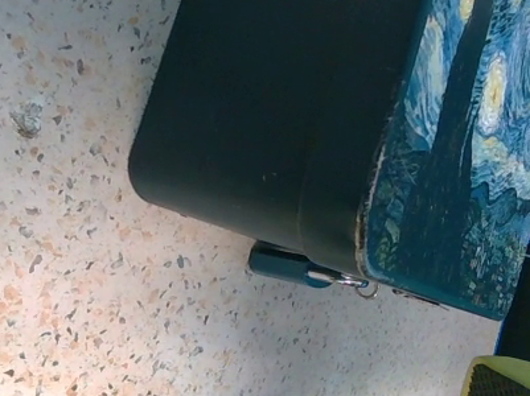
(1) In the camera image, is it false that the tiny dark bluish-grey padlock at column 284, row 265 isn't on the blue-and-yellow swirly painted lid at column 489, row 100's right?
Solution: No
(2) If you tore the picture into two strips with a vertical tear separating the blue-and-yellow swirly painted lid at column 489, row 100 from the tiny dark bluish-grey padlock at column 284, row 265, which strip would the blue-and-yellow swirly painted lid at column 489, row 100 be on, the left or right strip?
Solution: Right
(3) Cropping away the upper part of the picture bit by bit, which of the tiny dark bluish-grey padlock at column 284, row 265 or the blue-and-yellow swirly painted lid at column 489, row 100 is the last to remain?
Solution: The tiny dark bluish-grey padlock
